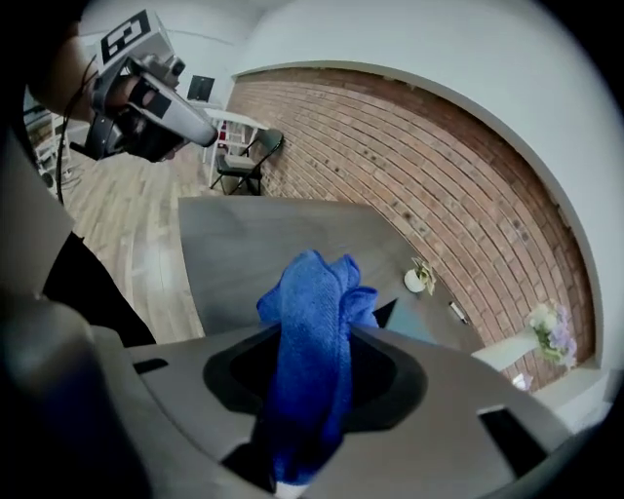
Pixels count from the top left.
camera depth of the spot at column 338, row 206: 50.4 centimeters.
measured distance the cloth at column 312, row 351 to the spot at column 271, row 171: 158.2 centimeters.
the spot at column 257, row 131 to the spot at column 274, row 245 dist: 170.7 centimeters.
larger camera distance the spot at column 377, row 288 or the cloth at column 312, row 351: The spot at column 377, row 288.
the spot at column 220, row 314 z distance from camera: 13.8 centimeters.
